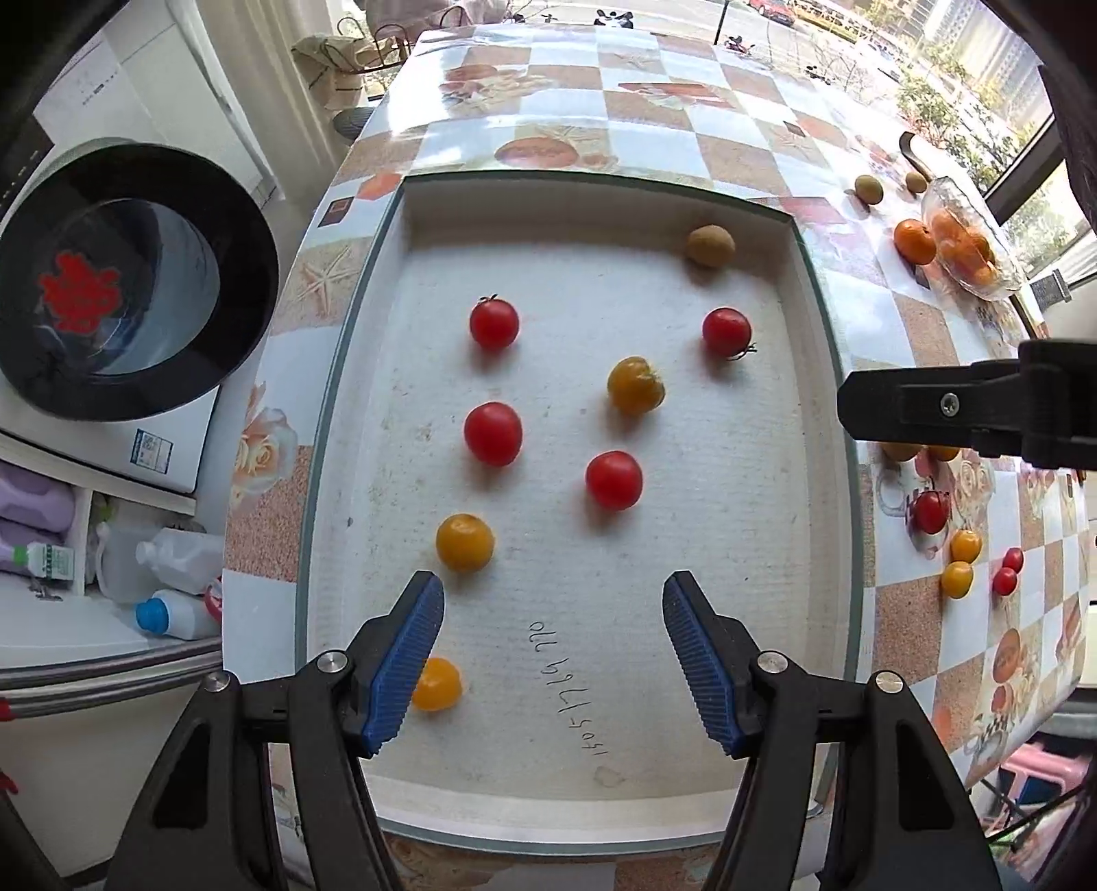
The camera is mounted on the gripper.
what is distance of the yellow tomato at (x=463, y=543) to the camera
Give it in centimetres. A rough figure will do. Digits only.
14

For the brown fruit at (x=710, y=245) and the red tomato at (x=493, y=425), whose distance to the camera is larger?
brown fruit

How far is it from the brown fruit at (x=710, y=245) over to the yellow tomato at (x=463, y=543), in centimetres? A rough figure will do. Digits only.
18

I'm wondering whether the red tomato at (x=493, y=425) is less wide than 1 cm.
No

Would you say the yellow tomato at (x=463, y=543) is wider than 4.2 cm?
No

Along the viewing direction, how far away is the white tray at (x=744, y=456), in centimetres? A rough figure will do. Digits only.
17

